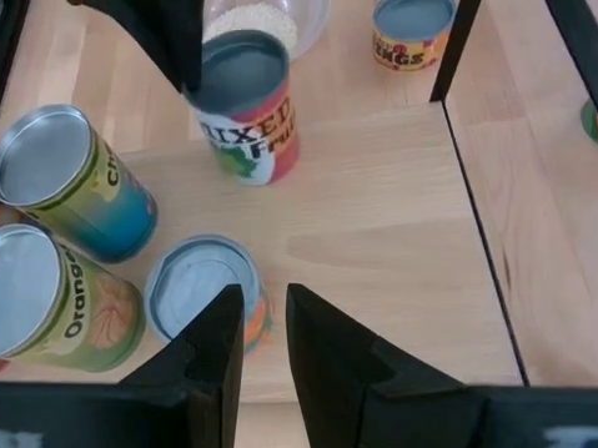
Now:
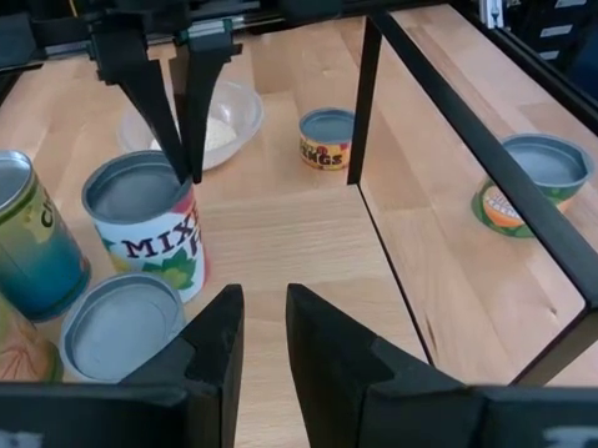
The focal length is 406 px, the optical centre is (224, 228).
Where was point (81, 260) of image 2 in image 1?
[147, 202]
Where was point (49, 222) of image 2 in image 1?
[115, 180]
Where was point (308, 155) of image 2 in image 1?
[383, 53]
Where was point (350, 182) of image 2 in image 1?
[433, 99]
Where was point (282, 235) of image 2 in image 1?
[352, 168]
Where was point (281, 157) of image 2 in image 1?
[349, 55]
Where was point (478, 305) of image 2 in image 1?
[565, 238]
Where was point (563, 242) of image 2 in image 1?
out of view
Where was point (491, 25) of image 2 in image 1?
out of view
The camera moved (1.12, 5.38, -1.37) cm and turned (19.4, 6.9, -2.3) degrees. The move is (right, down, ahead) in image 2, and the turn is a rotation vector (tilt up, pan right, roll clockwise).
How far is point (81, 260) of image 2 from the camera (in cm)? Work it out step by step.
Same point in image 1: (147, 202)
Lens distortion: small
With the camera's turn undone = (147, 202) rotated by (-19.4, -6.9, 2.3) degrees = (89, 340)
Disparity in y = 340 − 260 = 80 px
Pixels from centre = 340 − 228 = 112 px
Depth = (focal length × move down − pixels from centre × move ahead) ÷ disparity = (406 × 5.38 − 112 × (-1.37)) ÷ 80 = (2184.28 − (-153.44)) ÷ 80 = 2337.72 ÷ 80 = 29.2 cm
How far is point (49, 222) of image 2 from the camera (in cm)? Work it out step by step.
Same point in image 1: (115, 180)
Lens distortion: small
With the camera's turn undone = (115, 180) rotated by (-19.4, -6.9, 2.3) degrees = (57, 314)
Disparity in y = 314 − 222 = 92 px
Pixels from centre = 314 − 228 = 86 px
Depth = (focal length × move down − pixels from centre × move ahead) ÷ disparity = (406 × 5.38 − 86 × (-1.37)) ÷ 92 = (2184.28 − (-117.82)) ÷ 92 = 2302.1 ÷ 92 = 25.0 cm
